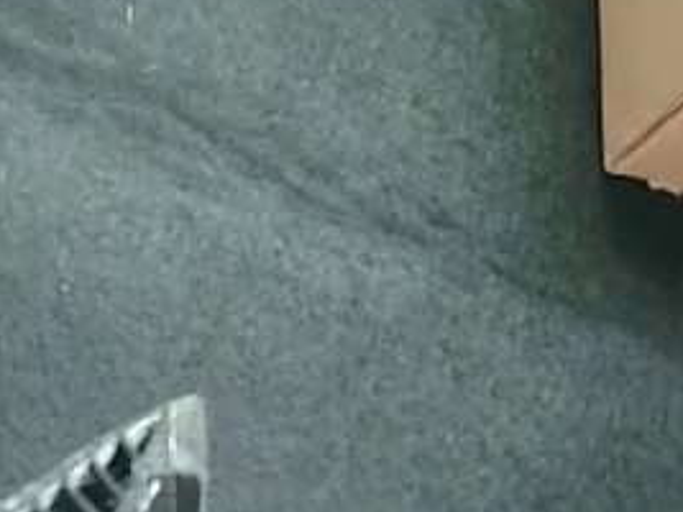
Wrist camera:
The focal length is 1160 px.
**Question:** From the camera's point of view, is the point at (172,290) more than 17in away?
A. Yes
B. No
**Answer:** B

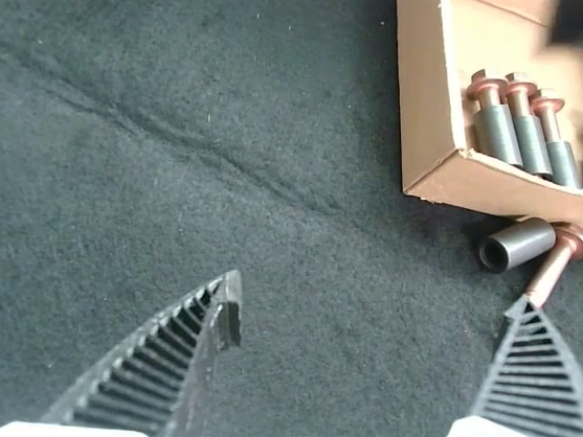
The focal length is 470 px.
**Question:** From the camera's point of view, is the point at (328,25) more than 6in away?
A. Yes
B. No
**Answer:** A

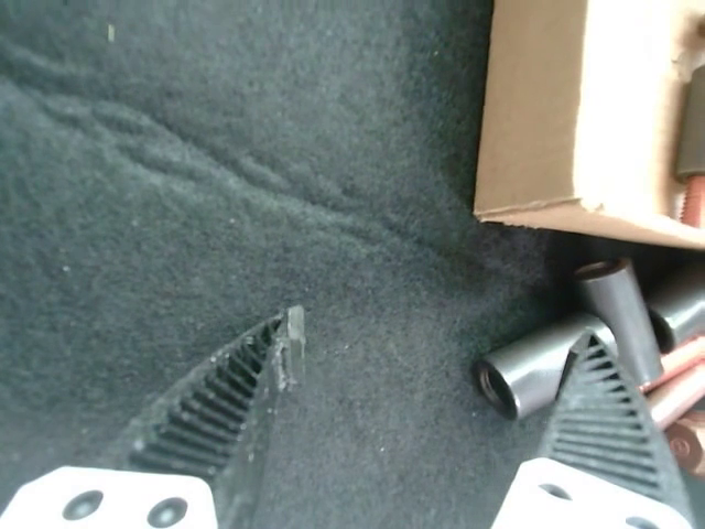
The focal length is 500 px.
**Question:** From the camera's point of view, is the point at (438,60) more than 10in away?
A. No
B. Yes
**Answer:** A

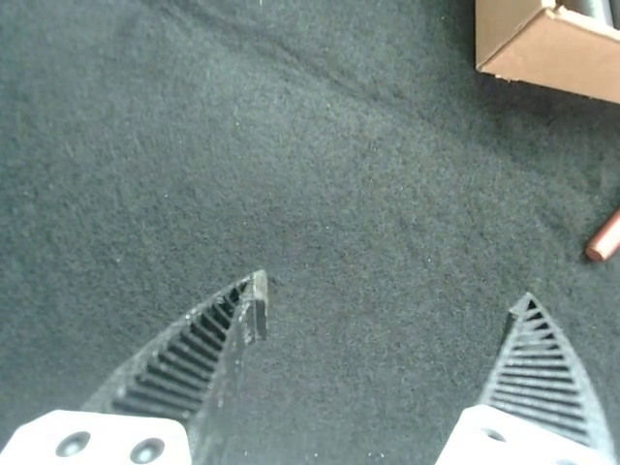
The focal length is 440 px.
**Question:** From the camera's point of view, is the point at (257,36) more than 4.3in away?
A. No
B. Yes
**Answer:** B

